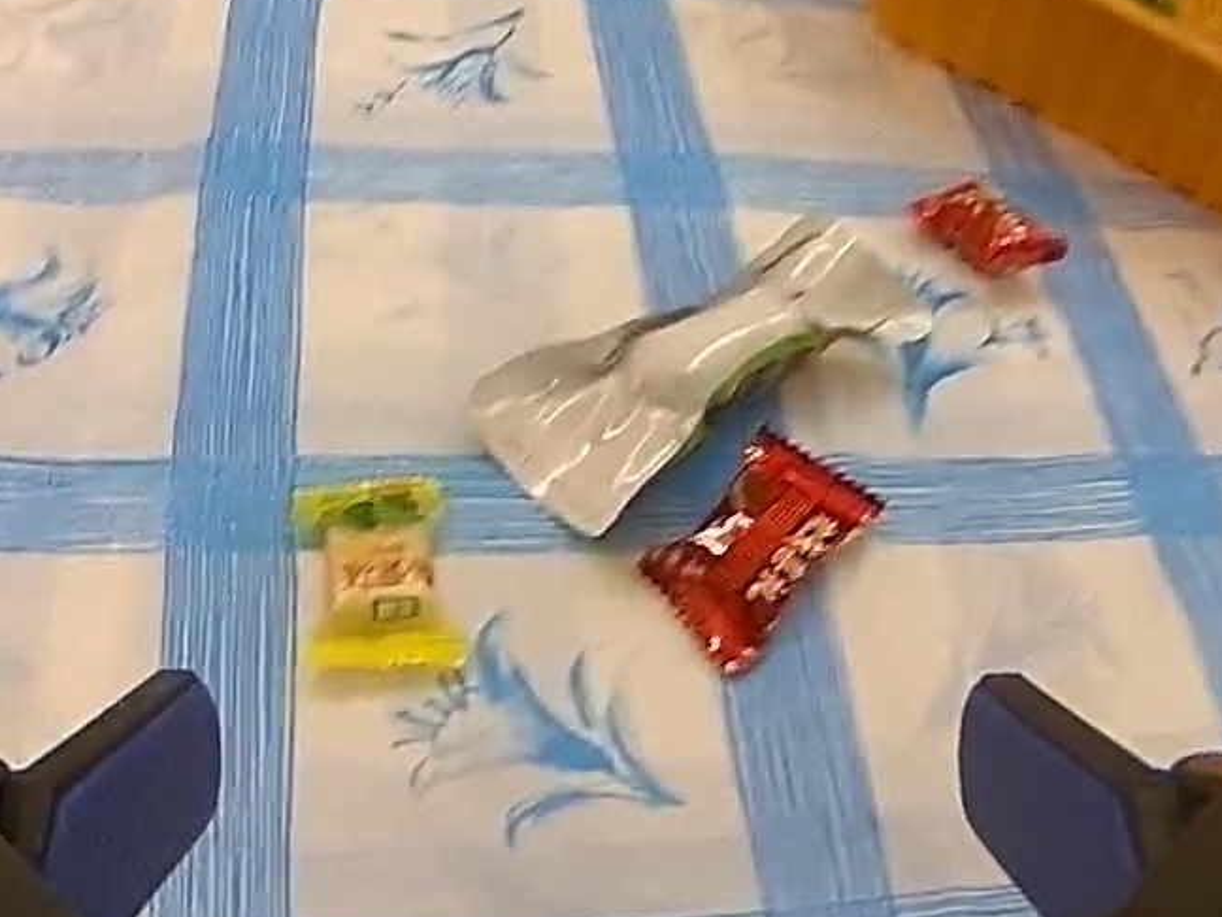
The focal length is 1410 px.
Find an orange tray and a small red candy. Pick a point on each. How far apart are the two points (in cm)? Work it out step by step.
Orange tray: at (1104, 63), depth ≈ 41.9 cm
Small red candy: at (987, 227), depth ≈ 39.0 cm
Gap in the image plane ≈ 7.4 cm
Depth gap = 41.9 − 39.0 = 2.9 cm
Total distance = √(gap in the image plane² + depth gap²) = √(7.4² + 2.9²) = 7.9 cm
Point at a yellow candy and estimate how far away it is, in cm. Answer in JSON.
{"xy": [374, 574], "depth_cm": 29.1}
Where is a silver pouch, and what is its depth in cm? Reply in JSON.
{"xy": [685, 385], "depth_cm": 32.4}
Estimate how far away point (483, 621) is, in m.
0.300
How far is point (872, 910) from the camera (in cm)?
26.5
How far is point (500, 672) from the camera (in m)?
0.292
